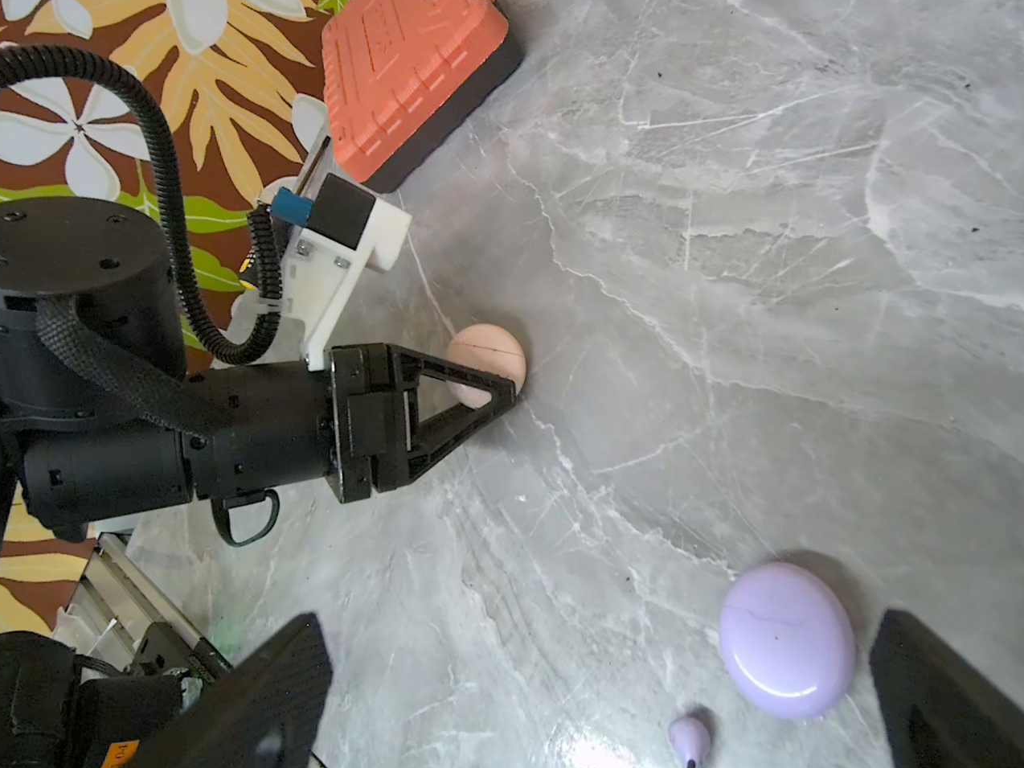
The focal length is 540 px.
Find the true width of the round lavender plastic case. Give it in cm. Number only. -> 4.8
From where this photo was taken, how far away is the round lavender plastic case? Give it in cm. Number only. -> 19.8
